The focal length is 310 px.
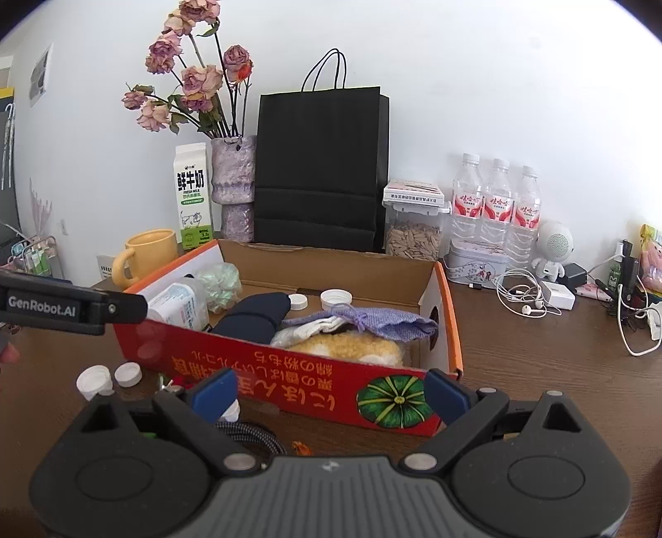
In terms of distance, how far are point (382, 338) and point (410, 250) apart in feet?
1.069

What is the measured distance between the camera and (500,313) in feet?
1.361

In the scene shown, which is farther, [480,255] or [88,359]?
[480,255]

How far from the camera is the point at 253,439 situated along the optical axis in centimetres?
20.8

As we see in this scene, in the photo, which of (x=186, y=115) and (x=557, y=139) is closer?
(x=557, y=139)

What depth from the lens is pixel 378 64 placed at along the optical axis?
49.9 cm

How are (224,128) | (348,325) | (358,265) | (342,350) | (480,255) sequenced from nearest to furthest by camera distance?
1. (342,350)
2. (348,325)
3. (358,265)
4. (480,255)
5. (224,128)

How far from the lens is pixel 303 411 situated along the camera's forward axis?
0.241 m

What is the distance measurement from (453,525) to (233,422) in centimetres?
20.3

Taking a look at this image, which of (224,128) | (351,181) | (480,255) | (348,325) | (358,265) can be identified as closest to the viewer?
(348,325)

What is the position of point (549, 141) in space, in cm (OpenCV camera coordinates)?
(44.0, -31.8, 44.7)

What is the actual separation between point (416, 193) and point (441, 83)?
280mm

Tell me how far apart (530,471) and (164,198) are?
1029 millimetres

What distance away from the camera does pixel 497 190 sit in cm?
50.0

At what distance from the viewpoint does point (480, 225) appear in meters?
0.535

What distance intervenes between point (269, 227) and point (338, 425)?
47.7 centimetres

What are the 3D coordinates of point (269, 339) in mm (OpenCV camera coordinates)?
(-63, 40, 300)

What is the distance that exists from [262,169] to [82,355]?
472 millimetres

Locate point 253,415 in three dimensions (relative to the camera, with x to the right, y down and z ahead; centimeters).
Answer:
(-6.6, 9.8, 24.2)

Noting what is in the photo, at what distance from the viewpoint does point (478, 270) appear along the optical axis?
0.488m

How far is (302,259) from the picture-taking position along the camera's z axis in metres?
0.431

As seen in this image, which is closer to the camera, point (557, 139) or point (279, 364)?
point (279, 364)

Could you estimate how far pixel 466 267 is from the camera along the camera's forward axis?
19.32 inches
